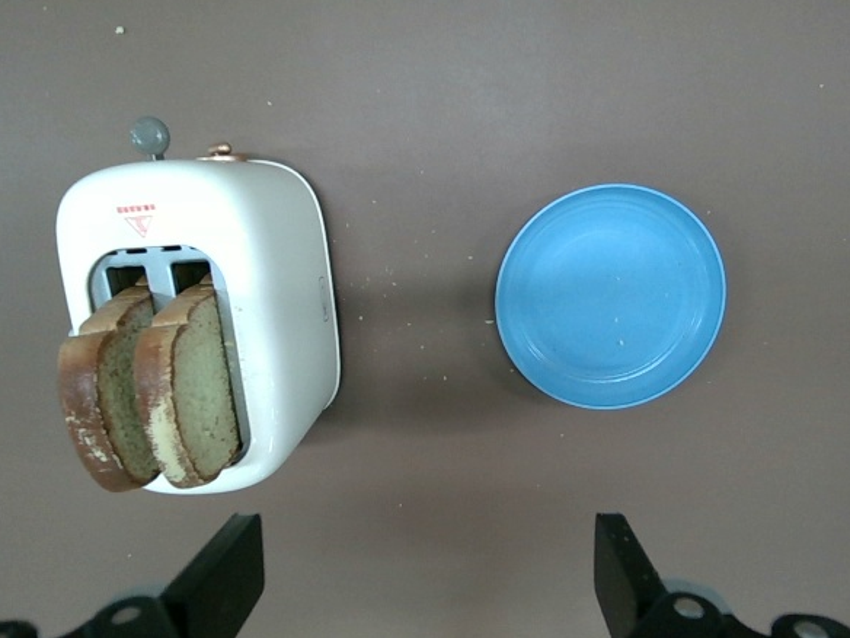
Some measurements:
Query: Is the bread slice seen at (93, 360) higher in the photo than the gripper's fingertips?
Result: Yes.
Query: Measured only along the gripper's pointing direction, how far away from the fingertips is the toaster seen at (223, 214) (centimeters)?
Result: 18.2 centimeters.
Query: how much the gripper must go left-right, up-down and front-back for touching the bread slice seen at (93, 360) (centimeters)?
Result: Left 18.4 centimeters, then up 2.6 centimeters, then forward 13.0 centimeters.
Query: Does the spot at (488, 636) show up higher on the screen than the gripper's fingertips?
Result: No.
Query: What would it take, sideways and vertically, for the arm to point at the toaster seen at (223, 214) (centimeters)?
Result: Left 13.5 centimeters, then up 10.5 centimeters.
